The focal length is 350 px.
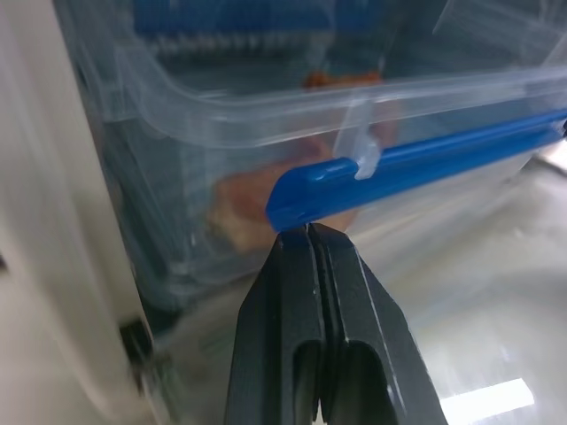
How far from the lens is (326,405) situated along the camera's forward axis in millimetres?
67

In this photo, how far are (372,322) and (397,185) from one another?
53 millimetres

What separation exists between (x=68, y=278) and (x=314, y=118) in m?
0.07

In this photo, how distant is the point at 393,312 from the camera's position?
0.07m

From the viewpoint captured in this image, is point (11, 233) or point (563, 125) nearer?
point (11, 233)

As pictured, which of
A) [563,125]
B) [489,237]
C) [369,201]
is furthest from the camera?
[489,237]

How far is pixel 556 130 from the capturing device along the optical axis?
14.6 cm

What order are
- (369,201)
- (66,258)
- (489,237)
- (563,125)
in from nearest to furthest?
(66,258) < (369,201) < (563,125) < (489,237)

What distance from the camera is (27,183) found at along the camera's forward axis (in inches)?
2.41

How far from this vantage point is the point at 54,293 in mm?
75

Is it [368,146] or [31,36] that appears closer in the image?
[31,36]

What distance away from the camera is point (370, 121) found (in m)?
0.09

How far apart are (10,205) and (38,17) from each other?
3.2 cm

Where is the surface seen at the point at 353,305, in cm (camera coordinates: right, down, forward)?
(1.3, 1.7, 6.4)

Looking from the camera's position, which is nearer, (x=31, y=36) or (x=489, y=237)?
(x=31, y=36)

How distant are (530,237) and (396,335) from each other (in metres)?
0.24

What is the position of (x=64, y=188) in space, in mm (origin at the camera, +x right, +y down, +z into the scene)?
(-42, -5, 66)

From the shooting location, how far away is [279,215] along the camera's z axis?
88 mm

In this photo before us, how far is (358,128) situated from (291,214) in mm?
28

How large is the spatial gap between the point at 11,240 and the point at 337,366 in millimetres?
65

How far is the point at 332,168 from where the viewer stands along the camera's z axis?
87mm

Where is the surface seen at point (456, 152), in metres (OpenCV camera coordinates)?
(0.057, -0.020, 0.113)

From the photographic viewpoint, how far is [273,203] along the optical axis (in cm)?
8.7
